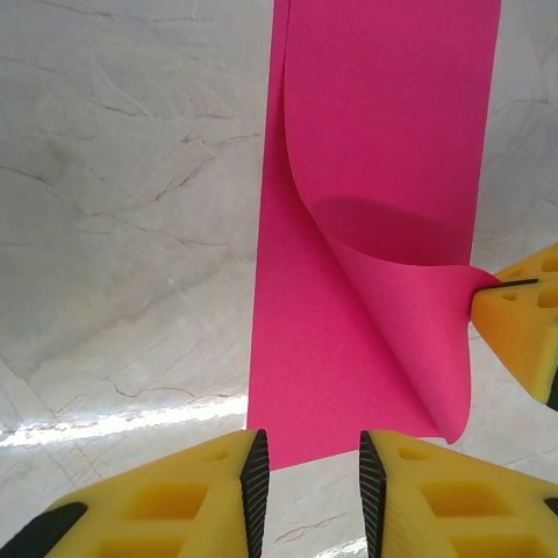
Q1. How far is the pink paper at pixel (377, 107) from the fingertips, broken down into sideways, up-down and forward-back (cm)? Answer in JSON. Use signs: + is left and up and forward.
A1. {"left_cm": -2.4, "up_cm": 5.6, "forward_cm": 10.6}

